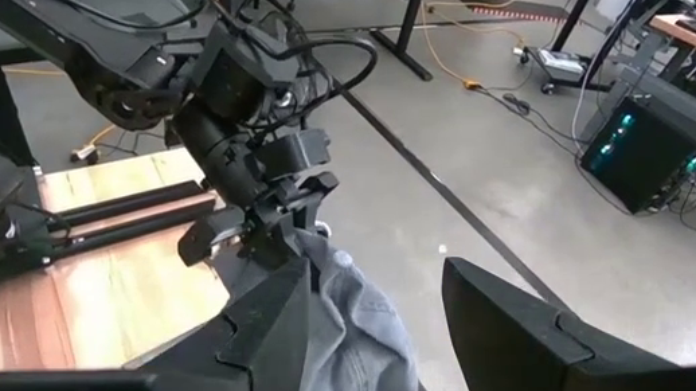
Q1. Work out how far the spot at [254, 347] is from the spot at [606, 116]. (in meters) Return JSON.
A1. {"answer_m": 3.10}

Q2. what's the real distance the spot at [546, 71] to the spot at [460, 53]
(in meters) Return JSON.
A2. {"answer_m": 0.70}

Q3. In this image, which is closer: the spot at [546, 71] or the spot at [578, 272]? Return JSON.
A3. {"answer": "spot at [578, 272]"}

Q4. Depth estimate for the spot at [254, 347], please. (in meters) Return JSON.
A4. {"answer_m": 0.06}

Q5. Looking at this photo, what's the depth of the spot at [2, 360]? (in meters) Return JSON.
A5. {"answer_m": 0.49}

Q6. From where this photo was taken, how far away is the spot at [460, 53]? (in meters) Return JSON.
A6. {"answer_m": 3.64}

